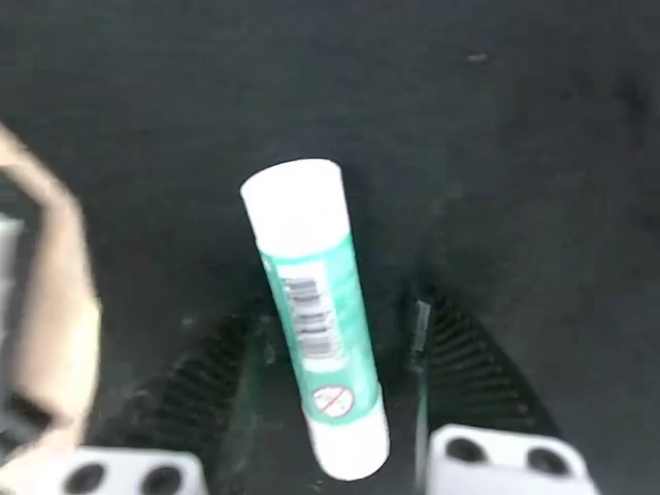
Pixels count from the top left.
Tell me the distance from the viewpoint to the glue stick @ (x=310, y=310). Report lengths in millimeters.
about 110 mm

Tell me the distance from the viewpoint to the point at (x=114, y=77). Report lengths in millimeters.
about 91 mm

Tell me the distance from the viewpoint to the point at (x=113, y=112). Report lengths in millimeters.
about 95 mm

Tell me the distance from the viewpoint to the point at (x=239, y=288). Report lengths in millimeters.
about 120 mm

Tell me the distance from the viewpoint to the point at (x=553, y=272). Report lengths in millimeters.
about 119 mm

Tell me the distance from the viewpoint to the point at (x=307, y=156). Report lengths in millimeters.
about 101 mm

